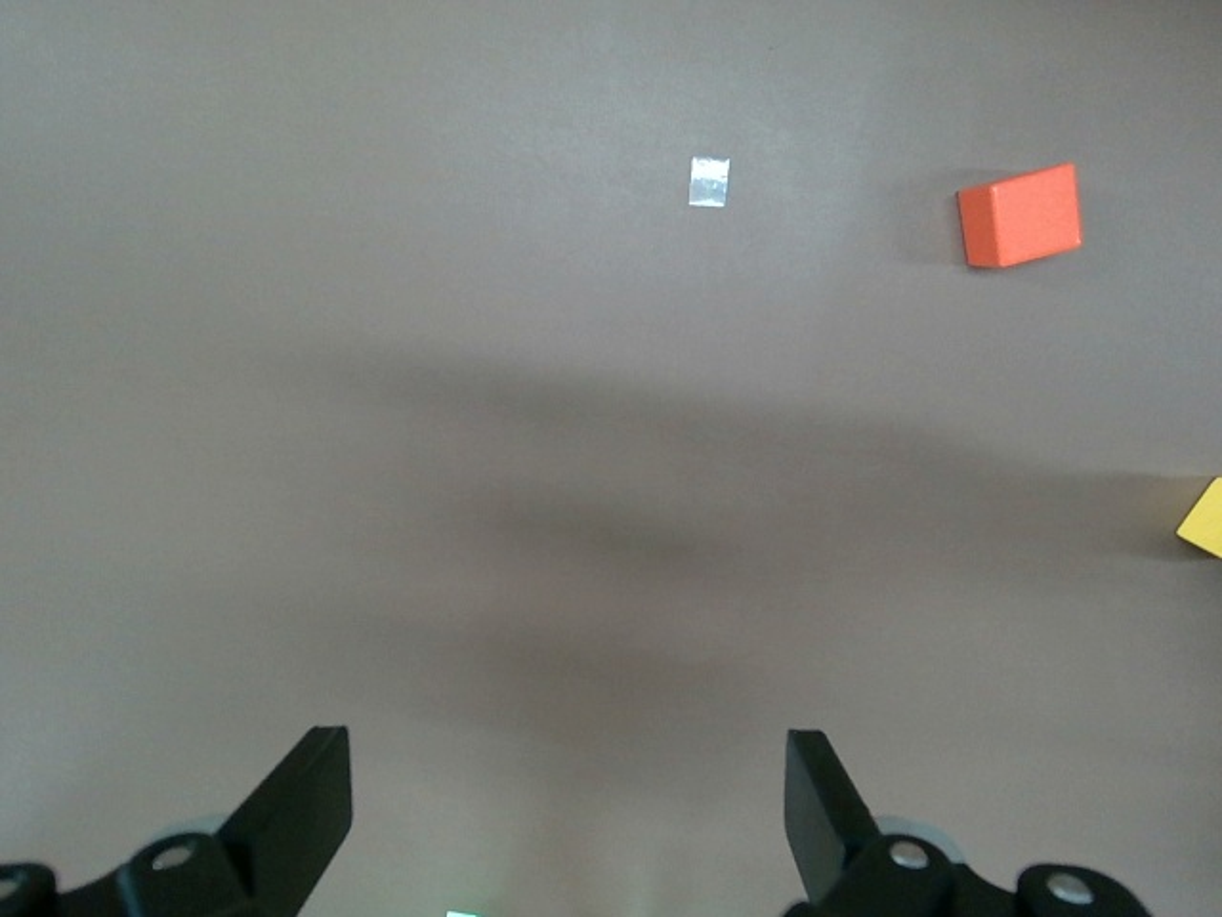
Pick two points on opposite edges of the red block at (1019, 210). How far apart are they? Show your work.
Real size ≈ 5.0 cm
Edges: (1012, 178), (1031, 258)
Size in pixels = √((1031 - 1012)² + (258 - 178)²) = 82 px
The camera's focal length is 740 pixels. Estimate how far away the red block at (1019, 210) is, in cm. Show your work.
Depth = focal length × real size / size in pixels = 740 × 5.0 / 82 = 45.1 cm
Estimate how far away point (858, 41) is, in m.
0.458
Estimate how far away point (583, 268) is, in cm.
50.3
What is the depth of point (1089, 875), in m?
0.097
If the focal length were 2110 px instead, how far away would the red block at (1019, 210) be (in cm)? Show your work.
Depth = focal length × real size / size in pixels = 2110 × 5.0 / 82 = 128.7 cm
